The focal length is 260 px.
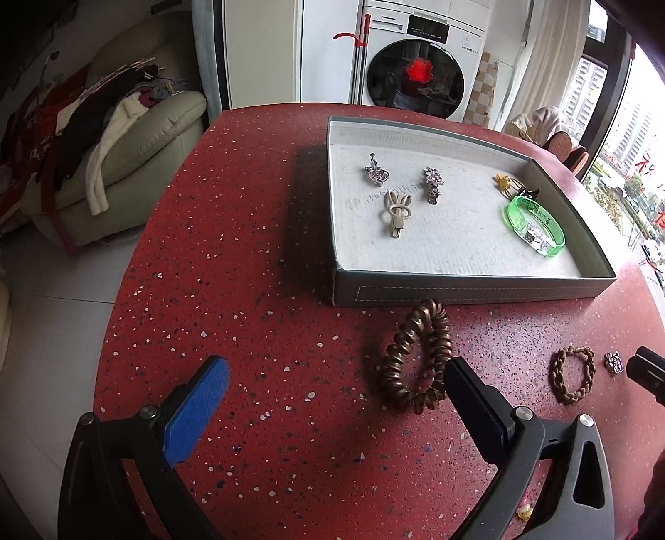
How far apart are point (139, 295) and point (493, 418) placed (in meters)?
0.213

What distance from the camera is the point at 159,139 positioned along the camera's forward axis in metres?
0.536

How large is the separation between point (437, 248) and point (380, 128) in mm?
162

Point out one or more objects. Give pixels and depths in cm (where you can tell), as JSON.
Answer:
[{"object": "green bangle", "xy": [534, 227]}, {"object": "brown coil hair tie", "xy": [416, 357]}, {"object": "washing machine", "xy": [416, 62]}, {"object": "grey tray", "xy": [470, 287], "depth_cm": 13.2}, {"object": "beige rabbit clip", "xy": [397, 212], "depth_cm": 18.9}]

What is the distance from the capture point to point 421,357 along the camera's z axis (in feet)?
0.440

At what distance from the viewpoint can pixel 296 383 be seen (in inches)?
4.90

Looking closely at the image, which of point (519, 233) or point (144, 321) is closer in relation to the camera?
point (144, 321)

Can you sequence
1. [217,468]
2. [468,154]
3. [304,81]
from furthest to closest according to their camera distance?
1. [304,81]
2. [468,154]
3. [217,468]

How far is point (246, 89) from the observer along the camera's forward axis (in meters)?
0.721

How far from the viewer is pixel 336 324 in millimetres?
144

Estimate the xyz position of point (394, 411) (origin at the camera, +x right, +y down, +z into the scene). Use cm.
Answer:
(3.0, 6.5, 11.7)

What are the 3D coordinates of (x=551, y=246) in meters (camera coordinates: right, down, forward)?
(0.202, -0.036, 0.176)

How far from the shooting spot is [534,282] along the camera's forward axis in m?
0.130

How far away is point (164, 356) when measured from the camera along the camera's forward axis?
125 millimetres

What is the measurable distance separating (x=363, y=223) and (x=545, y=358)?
17.2cm

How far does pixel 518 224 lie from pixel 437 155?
0.434 feet

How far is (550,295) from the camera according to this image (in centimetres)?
15.1

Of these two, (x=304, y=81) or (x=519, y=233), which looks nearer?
(x=519, y=233)
